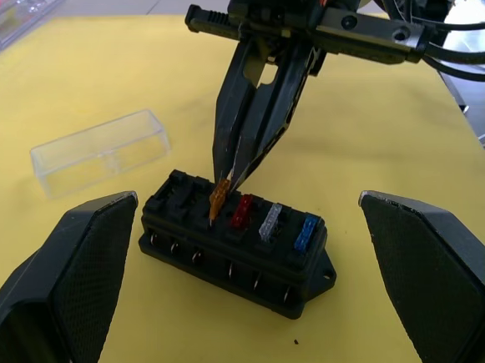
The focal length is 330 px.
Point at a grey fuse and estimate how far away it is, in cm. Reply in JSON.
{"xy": [269, 224], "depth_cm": 14.9}
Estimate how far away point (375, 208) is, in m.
0.09
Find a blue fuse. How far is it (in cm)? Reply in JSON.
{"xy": [302, 241], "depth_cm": 14.0}
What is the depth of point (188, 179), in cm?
17.5
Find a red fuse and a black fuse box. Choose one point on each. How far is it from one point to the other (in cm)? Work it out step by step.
Red fuse: pixel (240, 218), depth ≈ 15.1 cm
Black fuse box: pixel (278, 276), depth ≈ 14.0 cm
Offset across the image ≈ 2.8 cm
Depth offset = 15.1 - 14.0 = 1.1 cm
Straight-line distance = √(offset across the image² + depth offset²) = √(2.8² + 1.1²) = 3.0 cm
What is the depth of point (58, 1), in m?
0.60
